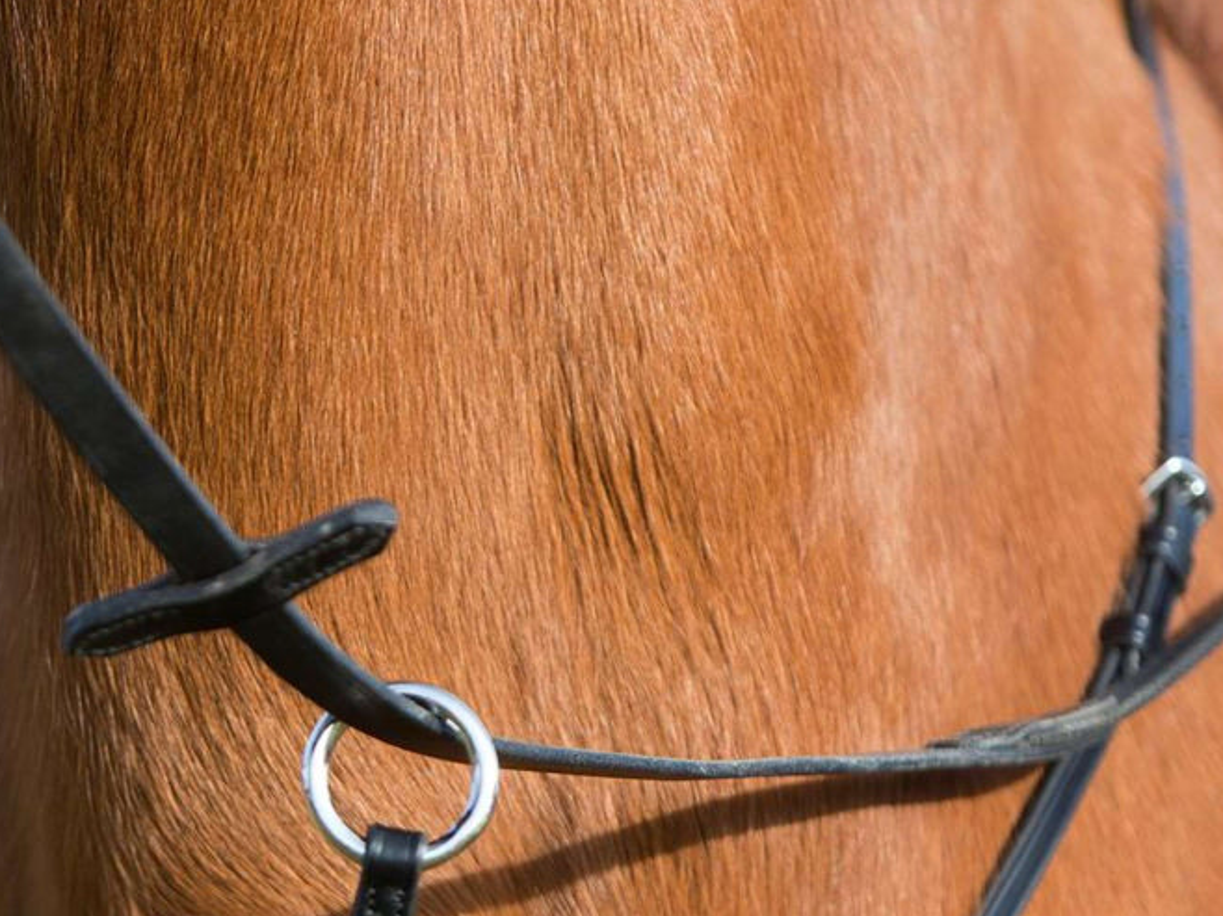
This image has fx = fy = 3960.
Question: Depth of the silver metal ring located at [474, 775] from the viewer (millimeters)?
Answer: Around 913 mm.

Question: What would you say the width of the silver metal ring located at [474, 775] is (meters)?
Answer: Around 0.045 m.

